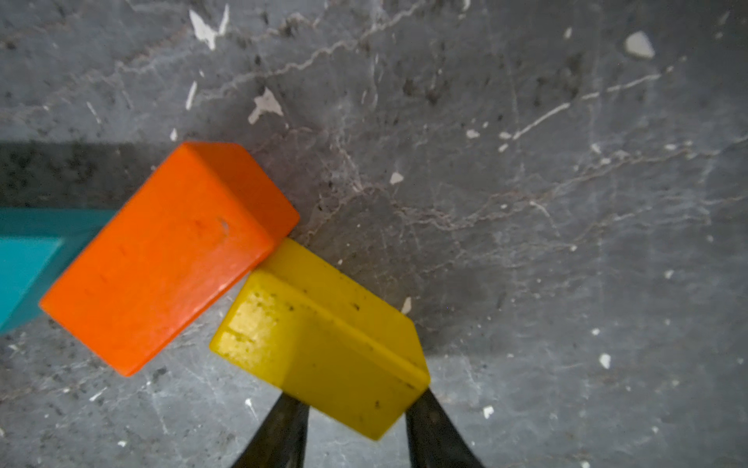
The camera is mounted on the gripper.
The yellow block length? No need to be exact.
2 inches
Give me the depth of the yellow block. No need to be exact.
3 inches
